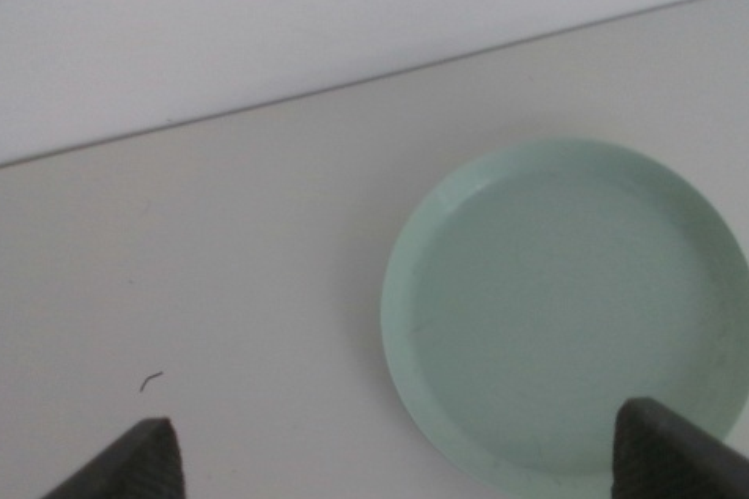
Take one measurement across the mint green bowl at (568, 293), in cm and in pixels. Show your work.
True size ~ 19.4 cm
Edge pixels: (408, 408), (724, 225)
Apparent size = sqrt((724 - 408)**2 + (408 - 225)**2) = 365 px
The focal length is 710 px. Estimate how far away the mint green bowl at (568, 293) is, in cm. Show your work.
Depth = focal length * true size / apparent size = 710 * 19.4 / 365 = 37.7 cm
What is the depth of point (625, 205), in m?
0.407
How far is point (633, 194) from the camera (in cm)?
40.8
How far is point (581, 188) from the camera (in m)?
0.413
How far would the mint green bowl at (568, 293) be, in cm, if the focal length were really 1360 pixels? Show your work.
Depth = focal length * true size / apparent size = 1360 * 19.4 / 365 = 72.3 cm
